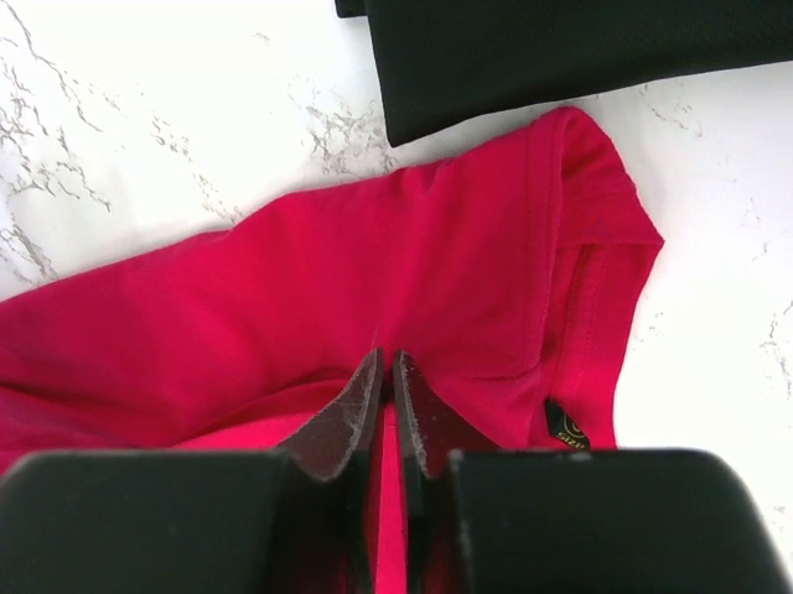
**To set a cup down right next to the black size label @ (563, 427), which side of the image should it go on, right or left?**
Right

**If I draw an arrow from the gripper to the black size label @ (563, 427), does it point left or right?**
Right

